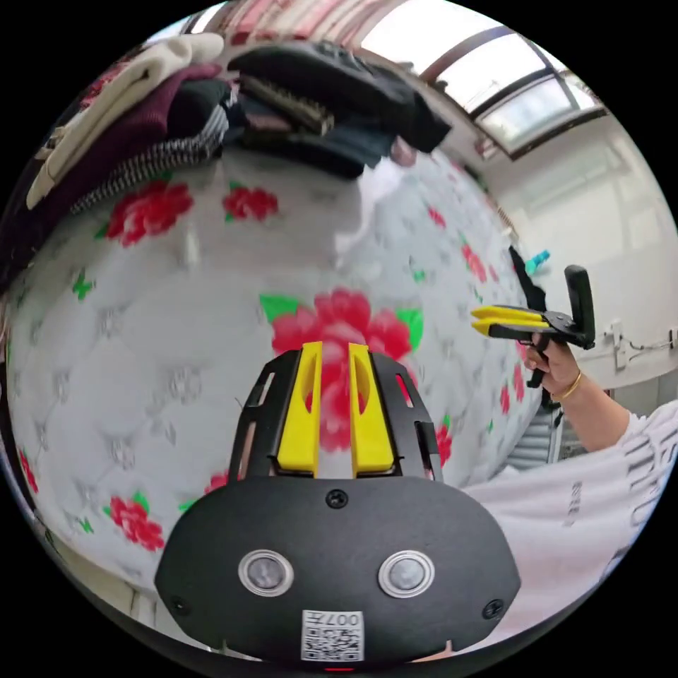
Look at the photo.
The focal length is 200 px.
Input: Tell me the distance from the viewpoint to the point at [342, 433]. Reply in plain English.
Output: Judging by eye, the point at [342, 433] is 24 cm from the camera.
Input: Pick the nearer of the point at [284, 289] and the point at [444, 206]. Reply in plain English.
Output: Out of the point at [284, 289] and the point at [444, 206], closest to the camera is the point at [284, 289].
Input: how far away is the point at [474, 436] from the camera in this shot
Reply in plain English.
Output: From the viewpoint of this photo, the point at [474, 436] is 36 cm away.
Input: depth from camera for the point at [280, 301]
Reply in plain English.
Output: The distance from the camera to the point at [280, 301] is 24 cm.
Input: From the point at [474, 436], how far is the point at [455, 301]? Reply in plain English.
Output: The distance from the point at [474, 436] to the point at [455, 301] is 32 cm.
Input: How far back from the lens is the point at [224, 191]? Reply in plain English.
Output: From the viewpoint of this photo, the point at [224, 191] is 24 cm away.
